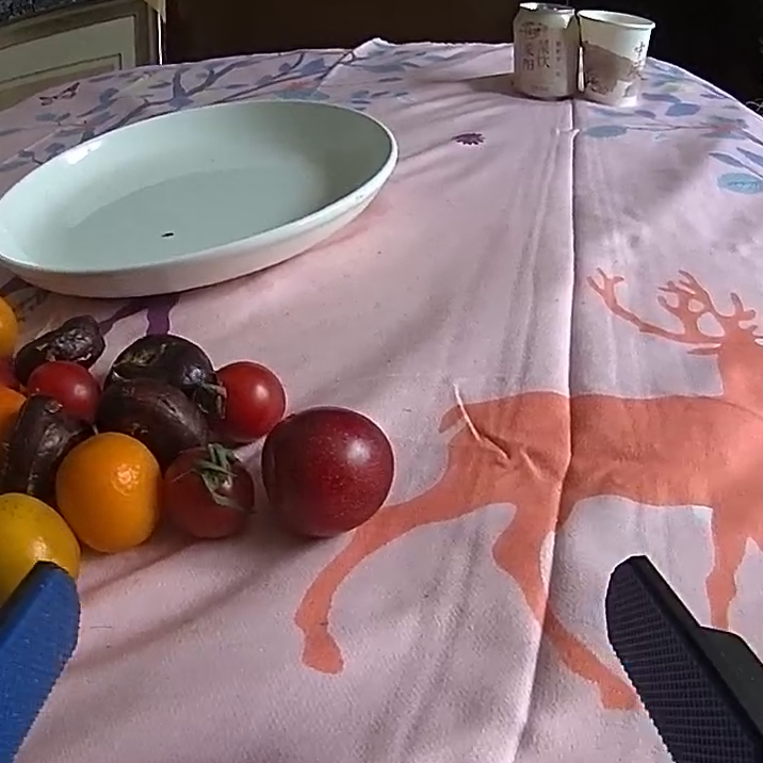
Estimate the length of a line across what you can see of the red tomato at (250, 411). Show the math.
Real span ≈ 2.7 cm
Edge pixels: (250, 440), (252, 363)
Span in the image = sqrt((252 - 250)^2 + (440 - 363)^2) = 77 px
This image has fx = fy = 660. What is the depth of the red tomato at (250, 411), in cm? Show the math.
Depth = focal length * real span / span in the image = 660 * 2.7 / 77 = 23.1 cm
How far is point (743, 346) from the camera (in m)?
0.25
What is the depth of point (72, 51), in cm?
127.7
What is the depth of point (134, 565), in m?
0.19
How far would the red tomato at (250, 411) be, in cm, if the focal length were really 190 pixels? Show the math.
Depth = focal length * real span / span in the image = 190 * 2.7 / 77 = 6.7 cm
